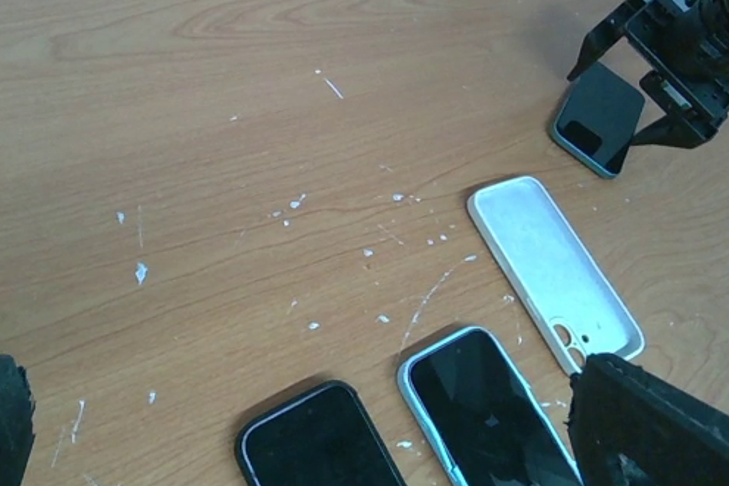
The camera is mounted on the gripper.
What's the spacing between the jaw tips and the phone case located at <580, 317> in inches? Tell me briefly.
About 15.2 inches from the phone case located at <580, 317>.

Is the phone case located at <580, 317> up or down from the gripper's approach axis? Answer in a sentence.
To aim directly at the phone case located at <580, 317>, the end effector must shift, in its own frame, down.

